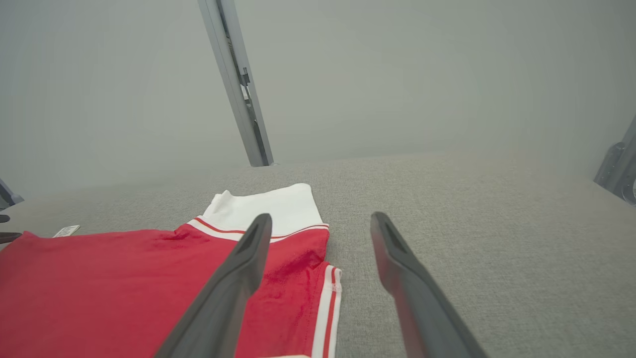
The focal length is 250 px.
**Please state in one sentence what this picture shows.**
The picture shows two dark gripper fingers in front of a red and white garment lying on a grey surface.

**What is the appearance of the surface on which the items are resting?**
It is a flat, speckled grey surface.

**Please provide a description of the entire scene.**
A red garment with white sections and striped trim lies on a speckled grey surface, mostly on the left side of the view. Two dark gripper fingers extend into the frame from the bottom. A plain pale grey backdrop and a metal rail are visible behind.

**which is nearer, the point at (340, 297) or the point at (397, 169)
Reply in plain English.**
The point at (340, 297) and the point at (397, 169) differ in depth, and the closer of them is the point at (340, 297).

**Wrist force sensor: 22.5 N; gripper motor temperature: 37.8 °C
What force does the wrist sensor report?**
22.5 N

